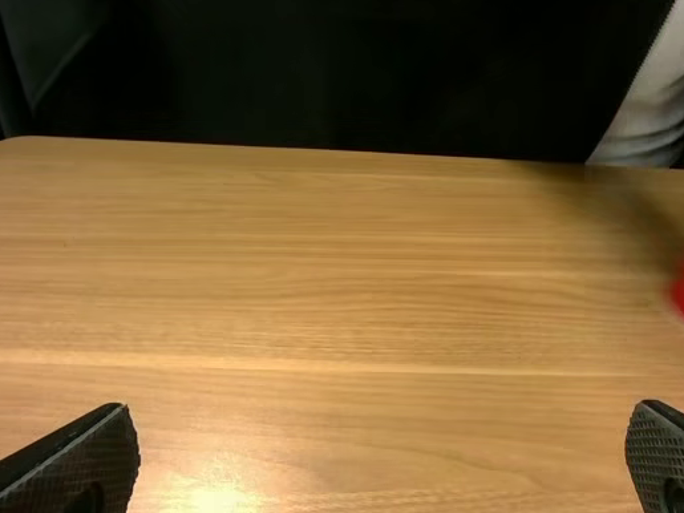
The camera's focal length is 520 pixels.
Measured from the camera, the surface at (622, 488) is 250 mm away.
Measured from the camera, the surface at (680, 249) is 451 mm away.
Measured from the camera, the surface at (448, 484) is 253 mm away.
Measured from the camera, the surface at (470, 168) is 591 mm away.
